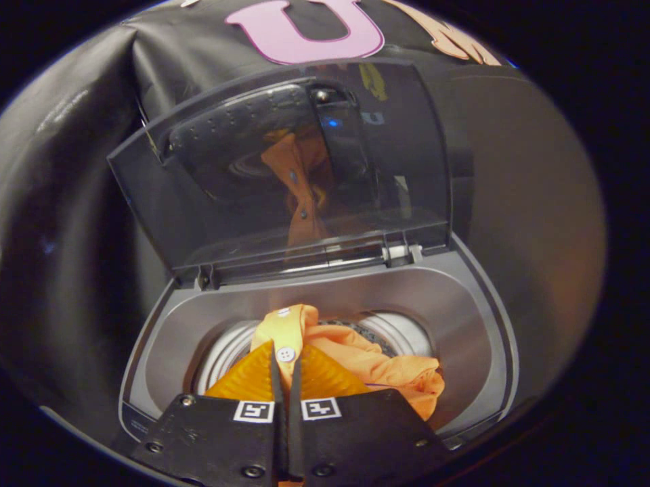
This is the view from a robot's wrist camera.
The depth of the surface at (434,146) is 0.16 metres.
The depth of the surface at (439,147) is 0.16 metres.
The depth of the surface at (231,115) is 0.14 metres.
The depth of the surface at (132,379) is 0.12 metres.
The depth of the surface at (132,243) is 0.27 metres.
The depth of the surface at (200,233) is 0.23 metres.
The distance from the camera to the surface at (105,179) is 0.21 metres.
